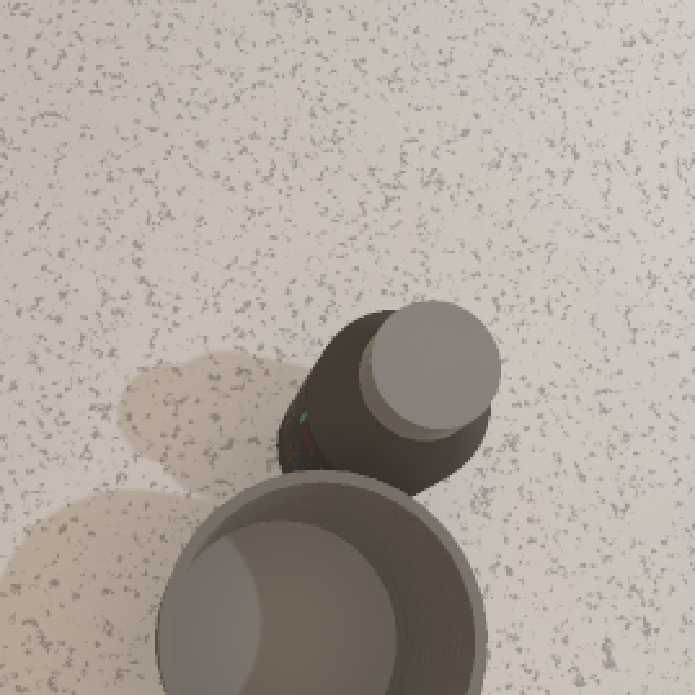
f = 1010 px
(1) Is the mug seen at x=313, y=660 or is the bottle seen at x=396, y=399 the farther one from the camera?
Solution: the mug
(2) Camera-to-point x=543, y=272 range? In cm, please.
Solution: 35.4 cm
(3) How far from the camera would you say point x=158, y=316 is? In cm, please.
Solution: 32.3 cm
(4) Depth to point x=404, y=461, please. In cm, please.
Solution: 24.3 cm
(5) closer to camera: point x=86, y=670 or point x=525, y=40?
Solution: point x=86, y=670
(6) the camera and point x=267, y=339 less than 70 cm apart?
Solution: yes
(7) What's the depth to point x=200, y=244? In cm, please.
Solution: 33.3 cm
